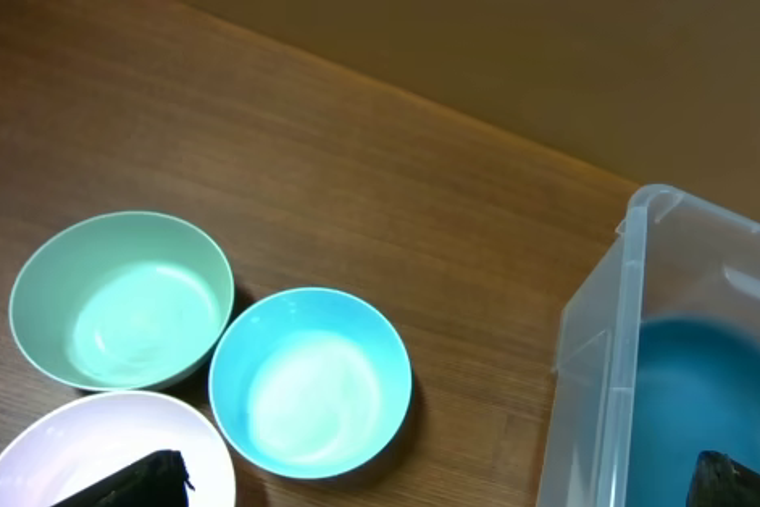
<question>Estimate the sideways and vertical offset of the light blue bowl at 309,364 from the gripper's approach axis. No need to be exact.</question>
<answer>Go 9 centimeters left and 13 centimeters down.</answer>
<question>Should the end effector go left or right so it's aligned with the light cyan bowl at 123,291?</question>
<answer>Going by the photo, left.</answer>
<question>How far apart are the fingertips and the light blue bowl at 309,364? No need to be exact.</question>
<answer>The gap is 29 centimeters.</answer>
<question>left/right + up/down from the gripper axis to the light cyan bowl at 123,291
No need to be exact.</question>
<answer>Go 22 centimeters left and 8 centimeters down.</answer>
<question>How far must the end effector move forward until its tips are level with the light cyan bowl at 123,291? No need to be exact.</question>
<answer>Roughly 25 centimeters.</answer>
